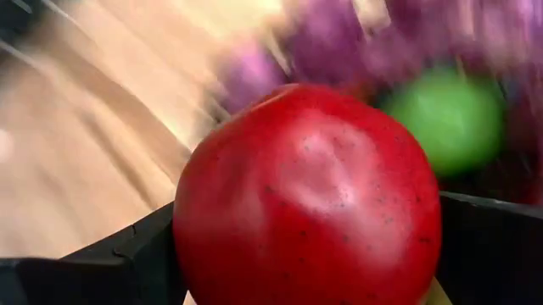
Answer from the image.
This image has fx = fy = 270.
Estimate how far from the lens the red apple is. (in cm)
6.3 cm
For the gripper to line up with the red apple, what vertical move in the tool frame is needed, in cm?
Up by 2.4 cm
